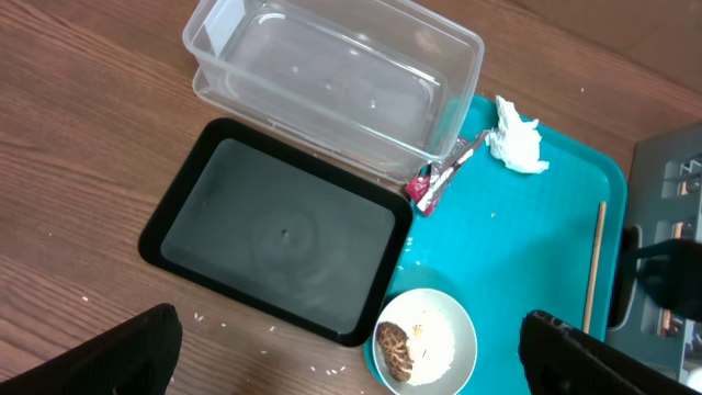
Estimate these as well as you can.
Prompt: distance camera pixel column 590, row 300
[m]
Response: Maybe 0.485 metres.

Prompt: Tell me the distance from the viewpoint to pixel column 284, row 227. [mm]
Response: Close to 434 millimetres.

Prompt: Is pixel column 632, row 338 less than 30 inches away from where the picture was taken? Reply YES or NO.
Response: YES

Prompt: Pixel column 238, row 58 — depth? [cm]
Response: It's about 47.2 centimetres away.

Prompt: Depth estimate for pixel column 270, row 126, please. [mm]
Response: The camera is 457 millimetres from pixel column 270, row 126.

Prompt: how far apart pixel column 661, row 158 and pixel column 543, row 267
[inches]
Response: That's roughly 9.9 inches.

